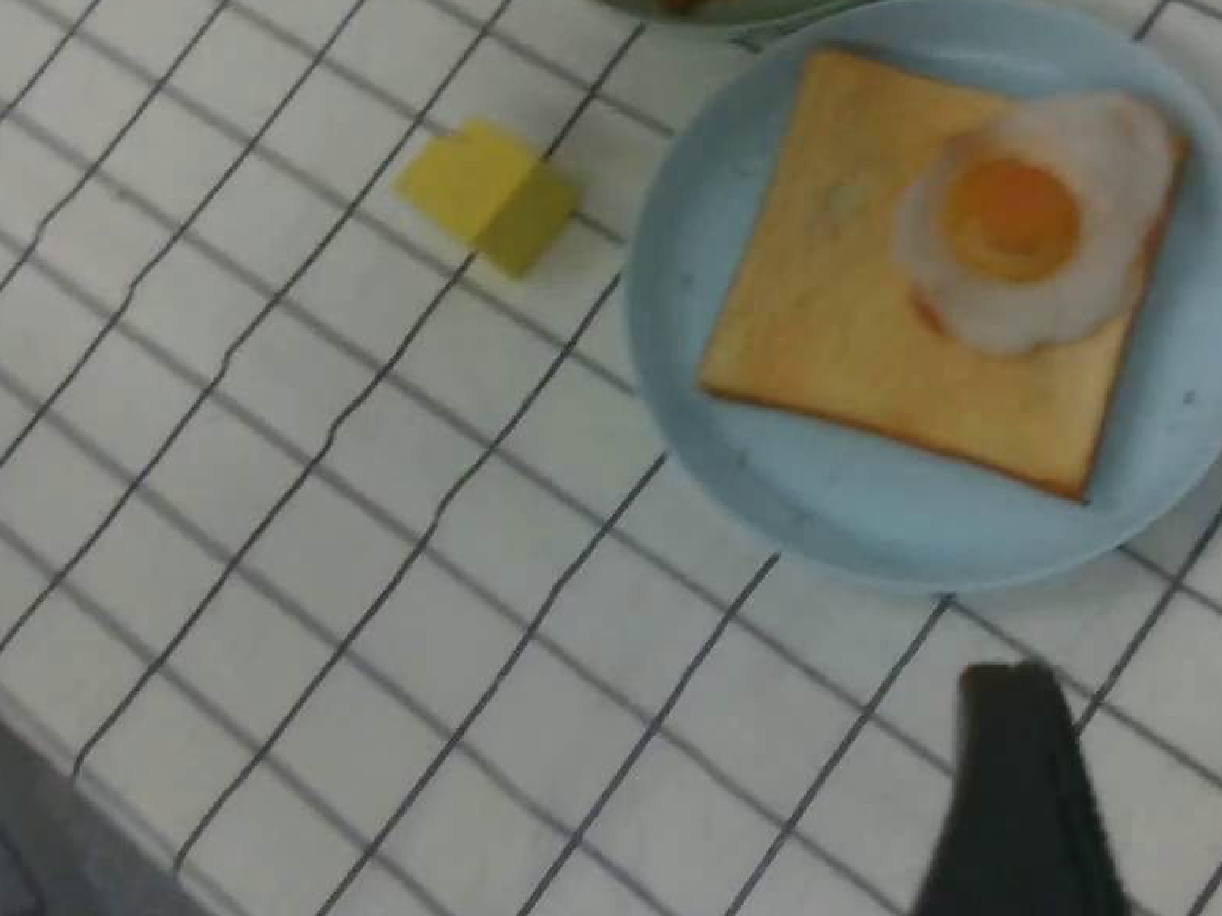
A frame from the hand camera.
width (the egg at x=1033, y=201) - 0.082 m
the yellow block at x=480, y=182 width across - 0.047 m
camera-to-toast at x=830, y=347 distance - 0.417 m
